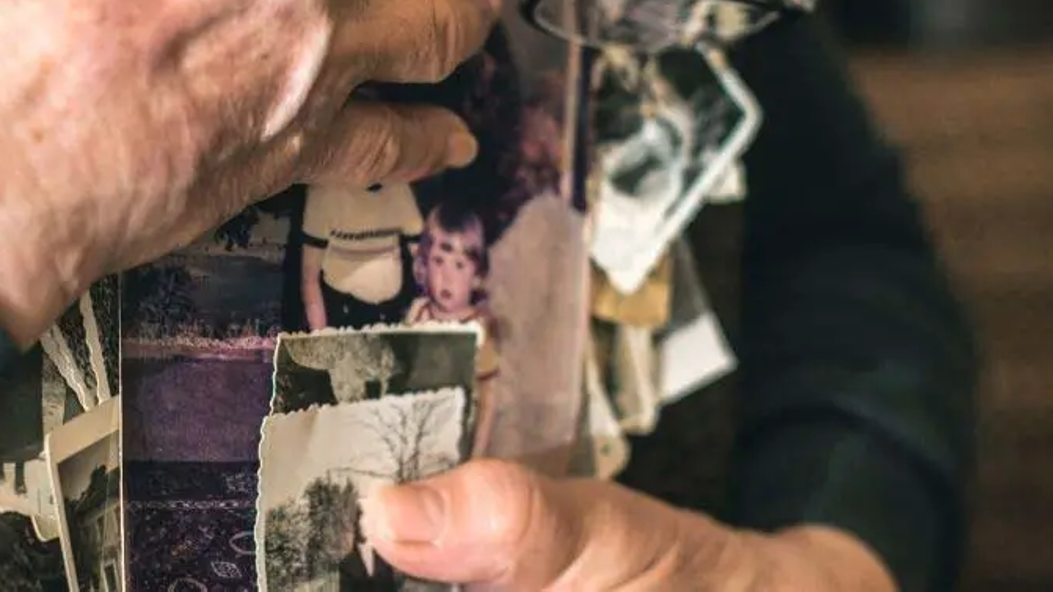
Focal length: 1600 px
> Compute the depth of the eyeglass lens at [642, 14] in camera coordinates.
[a] 31 cm
[b] 45 cm
[c] 64 cm
[d] 92 cm
a
